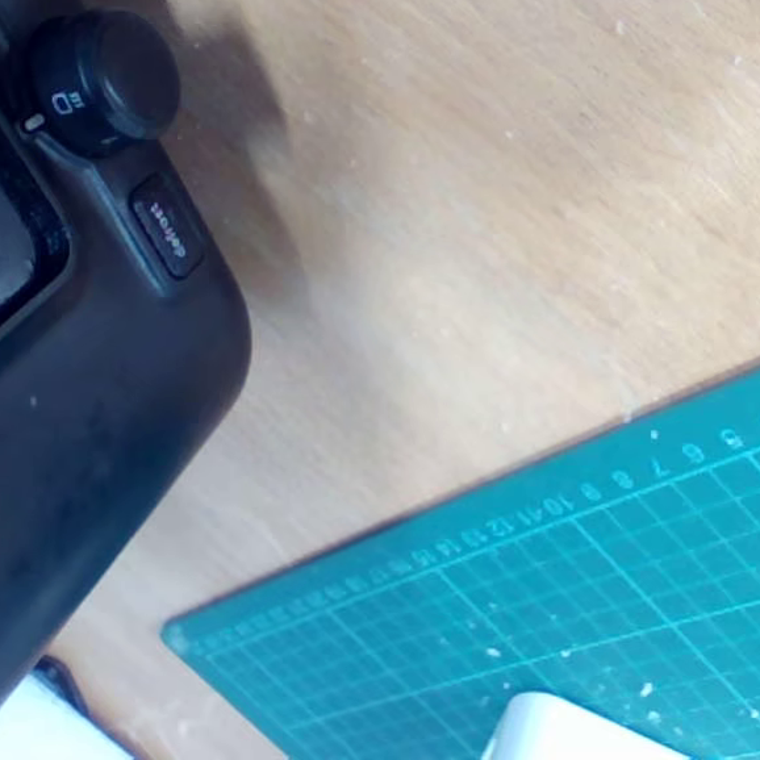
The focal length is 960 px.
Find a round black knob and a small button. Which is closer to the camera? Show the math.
Round black knob: at (101, 58), depth ≈ 25.9 cm
Small button: at (161, 205), depth ≈ 30.0 cm
Comparison: 25.9 < 30.0
Answer: round black knob
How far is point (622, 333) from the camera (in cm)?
32.4
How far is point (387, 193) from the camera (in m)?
0.33
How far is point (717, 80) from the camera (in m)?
0.27
